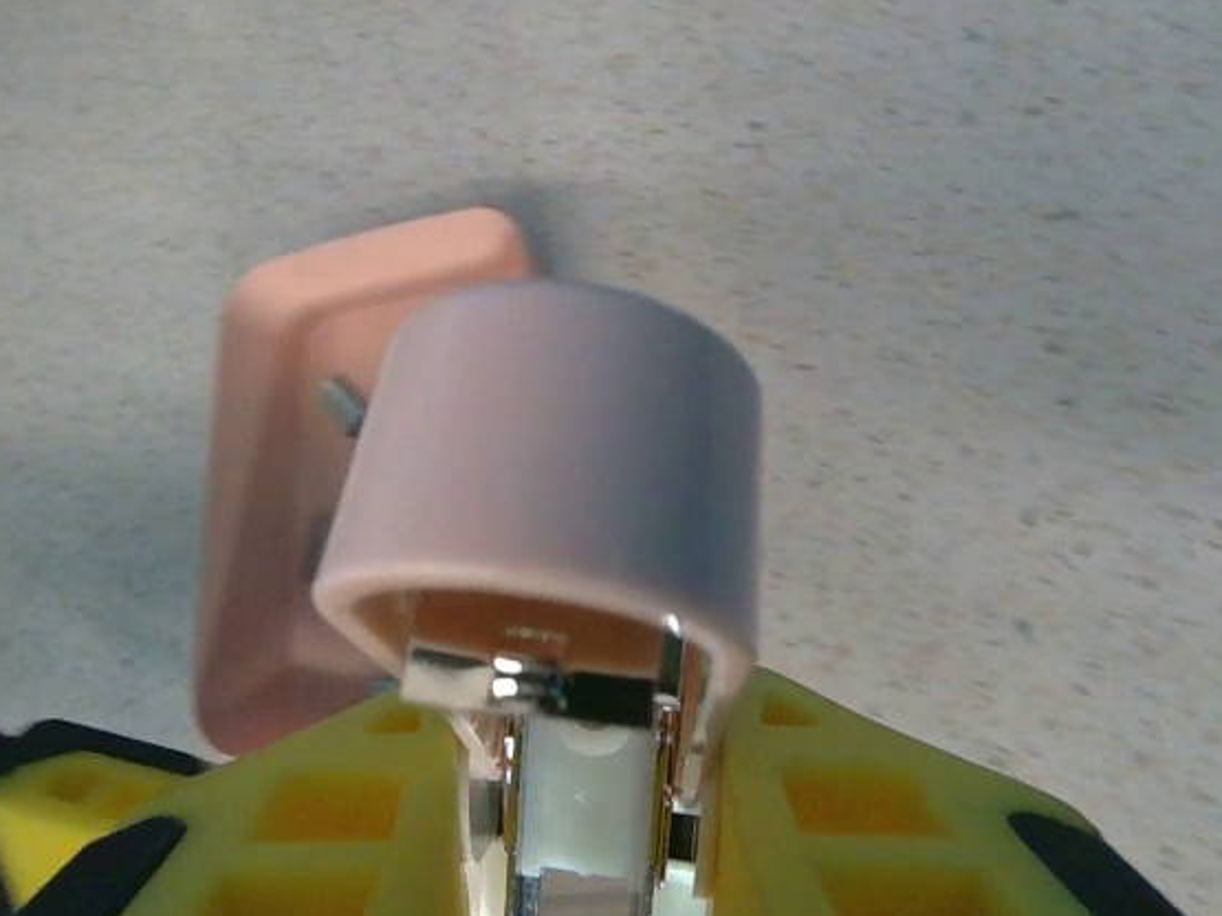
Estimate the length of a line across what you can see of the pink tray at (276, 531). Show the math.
Real size ≈ 19.0 cm
Edge pixels: (209, 737), (404, 223)
Apparent size = √((404 − 209)² + (737 − 223)²) = 550 px
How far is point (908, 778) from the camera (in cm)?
6.8
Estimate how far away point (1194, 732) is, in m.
0.224
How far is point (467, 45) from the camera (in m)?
0.381
